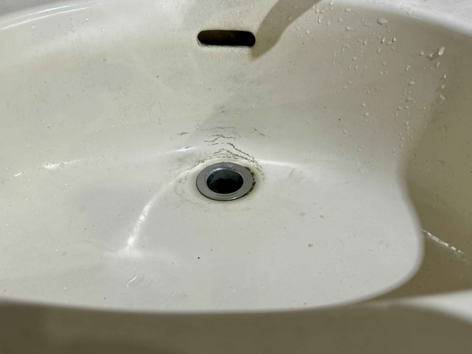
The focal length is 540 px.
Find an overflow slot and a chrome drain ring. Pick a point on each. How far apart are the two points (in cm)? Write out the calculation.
Overflow slot: at (226, 38), depth ≈ 59.1 cm
Chrome drain ring: at (224, 181), depth ≈ 61.8 cm
Difference in the image plane ≈ 15.8 cm
Depth difference = 61.8 − 59.1 = 2.7 cm
Total distance = √(difference in the image plane² + depth difference²) = √(15.8² + 2.7²) = 16.0 cm
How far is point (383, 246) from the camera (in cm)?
52.8
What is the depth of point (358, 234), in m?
0.54
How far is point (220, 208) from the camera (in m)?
0.57
